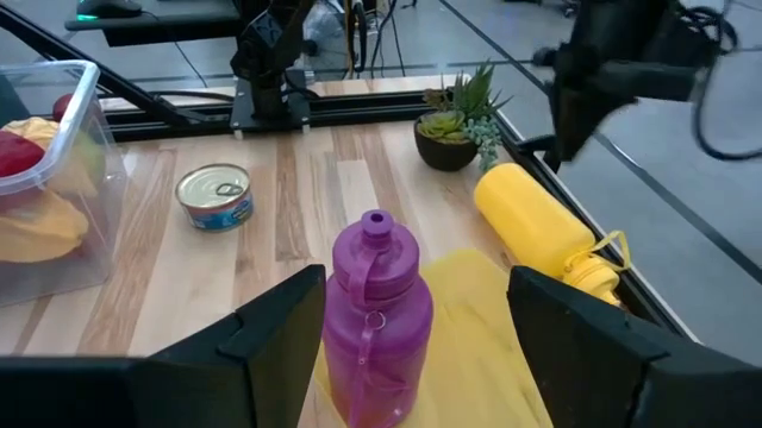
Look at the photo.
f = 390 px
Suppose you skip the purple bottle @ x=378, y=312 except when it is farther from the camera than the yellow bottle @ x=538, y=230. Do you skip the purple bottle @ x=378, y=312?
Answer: yes
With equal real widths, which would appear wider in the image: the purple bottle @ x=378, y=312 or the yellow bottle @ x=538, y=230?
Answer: the purple bottle
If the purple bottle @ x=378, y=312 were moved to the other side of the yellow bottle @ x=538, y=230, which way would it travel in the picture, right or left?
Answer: right
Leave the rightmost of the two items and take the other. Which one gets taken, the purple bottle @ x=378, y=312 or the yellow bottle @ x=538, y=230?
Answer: the purple bottle
